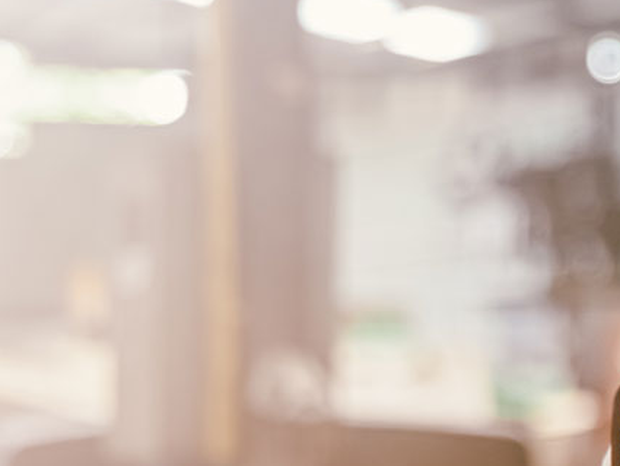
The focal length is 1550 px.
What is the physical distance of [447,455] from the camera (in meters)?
9.74

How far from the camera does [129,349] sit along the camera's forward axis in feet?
25.0

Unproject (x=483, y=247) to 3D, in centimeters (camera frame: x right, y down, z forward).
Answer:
(183, 16, 1645)

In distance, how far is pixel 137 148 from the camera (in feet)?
43.0

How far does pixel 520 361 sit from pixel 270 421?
7716mm

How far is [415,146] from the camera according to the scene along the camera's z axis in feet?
57.1

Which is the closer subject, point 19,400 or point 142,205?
point 142,205

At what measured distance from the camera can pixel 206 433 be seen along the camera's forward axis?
25.4 ft

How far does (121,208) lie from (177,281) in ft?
8.53

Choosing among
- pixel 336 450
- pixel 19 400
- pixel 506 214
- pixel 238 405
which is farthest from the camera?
pixel 506 214

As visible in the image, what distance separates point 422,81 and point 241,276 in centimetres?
1039

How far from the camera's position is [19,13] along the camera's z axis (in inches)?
550

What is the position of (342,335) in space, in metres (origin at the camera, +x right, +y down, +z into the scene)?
(0.31, 0.96, 14.78)

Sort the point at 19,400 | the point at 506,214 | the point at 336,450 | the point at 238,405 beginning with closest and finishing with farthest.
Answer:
the point at 238,405, the point at 336,450, the point at 19,400, the point at 506,214

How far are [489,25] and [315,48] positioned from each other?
2.07 m

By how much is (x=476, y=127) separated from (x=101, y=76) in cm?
455

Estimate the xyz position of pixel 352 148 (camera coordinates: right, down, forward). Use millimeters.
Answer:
(497, -989, 18311)

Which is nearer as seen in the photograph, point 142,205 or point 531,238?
point 142,205

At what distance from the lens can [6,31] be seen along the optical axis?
14.0 metres

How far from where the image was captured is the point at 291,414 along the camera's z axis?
8.02 metres

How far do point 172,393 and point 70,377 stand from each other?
228 inches

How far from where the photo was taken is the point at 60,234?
12.9 meters

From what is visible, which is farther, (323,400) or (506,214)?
(506,214)
